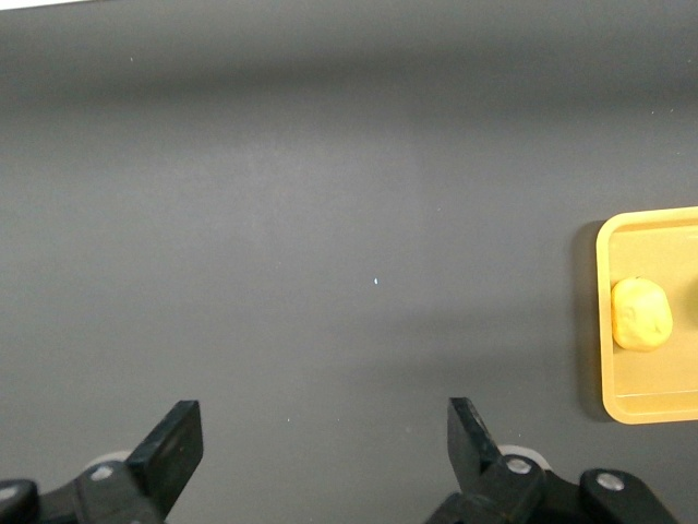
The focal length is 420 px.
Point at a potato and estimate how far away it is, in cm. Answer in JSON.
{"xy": [640, 312], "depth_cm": 48.8}
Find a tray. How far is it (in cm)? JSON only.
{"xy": [654, 386], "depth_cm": 54.5}
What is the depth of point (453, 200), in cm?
53.6
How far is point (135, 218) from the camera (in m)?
0.550
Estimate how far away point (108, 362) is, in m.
0.567
